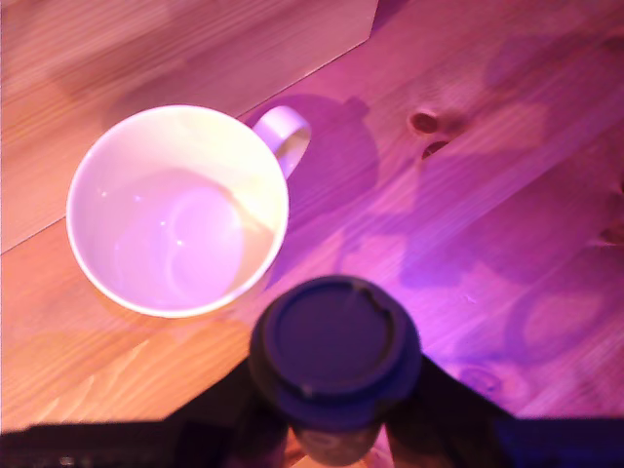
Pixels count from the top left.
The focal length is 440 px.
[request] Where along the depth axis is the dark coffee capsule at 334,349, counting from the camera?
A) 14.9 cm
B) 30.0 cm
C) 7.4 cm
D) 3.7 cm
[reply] C) 7.4 cm
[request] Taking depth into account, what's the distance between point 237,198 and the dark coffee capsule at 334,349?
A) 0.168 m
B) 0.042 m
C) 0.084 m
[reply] A) 0.168 m
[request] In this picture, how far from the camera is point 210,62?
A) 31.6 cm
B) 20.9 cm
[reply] B) 20.9 cm
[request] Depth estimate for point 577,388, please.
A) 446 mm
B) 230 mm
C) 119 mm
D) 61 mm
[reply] B) 230 mm
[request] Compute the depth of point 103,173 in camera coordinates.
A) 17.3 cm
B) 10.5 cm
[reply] A) 17.3 cm
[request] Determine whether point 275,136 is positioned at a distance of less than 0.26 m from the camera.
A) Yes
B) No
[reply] A) Yes
